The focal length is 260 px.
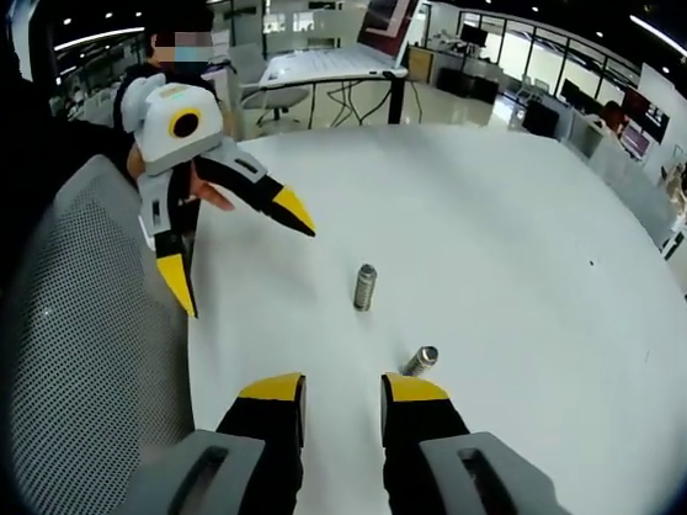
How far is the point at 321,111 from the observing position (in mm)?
2506

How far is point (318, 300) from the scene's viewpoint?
0.837 feet

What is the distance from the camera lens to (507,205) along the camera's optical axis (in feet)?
1.249

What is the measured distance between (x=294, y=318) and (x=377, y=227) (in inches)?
6.13

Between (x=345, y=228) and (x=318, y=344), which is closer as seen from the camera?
(x=318, y=344)

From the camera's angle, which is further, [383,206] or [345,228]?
[383,206]

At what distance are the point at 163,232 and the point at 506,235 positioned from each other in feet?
1.357

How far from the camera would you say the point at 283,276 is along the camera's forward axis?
272 millimetres

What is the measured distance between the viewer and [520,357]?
212 millimetres

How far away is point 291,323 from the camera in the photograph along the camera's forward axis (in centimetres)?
23.8

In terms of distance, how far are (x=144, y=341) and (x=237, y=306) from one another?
0.353ft

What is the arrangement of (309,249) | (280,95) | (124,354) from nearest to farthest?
(124,354)
(309,249)
(280,95)

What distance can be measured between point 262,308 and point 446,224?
0.840 feet

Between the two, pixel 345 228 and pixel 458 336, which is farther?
pixel 345 228

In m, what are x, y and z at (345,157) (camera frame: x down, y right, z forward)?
(-0.180, 0.004, 0.444)

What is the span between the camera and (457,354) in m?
0.219

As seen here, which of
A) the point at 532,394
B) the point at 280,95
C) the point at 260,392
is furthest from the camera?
the point at 280,95

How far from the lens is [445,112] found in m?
2.914

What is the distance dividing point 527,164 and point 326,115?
94.93 inches

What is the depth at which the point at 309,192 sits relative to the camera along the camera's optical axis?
0.370m

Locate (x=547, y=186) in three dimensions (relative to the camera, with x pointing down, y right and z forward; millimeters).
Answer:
(-165, 470, 449)

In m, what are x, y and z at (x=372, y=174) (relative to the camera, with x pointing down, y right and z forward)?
(-0.135, 0.047, 0.407)

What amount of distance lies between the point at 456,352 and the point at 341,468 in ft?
0.479
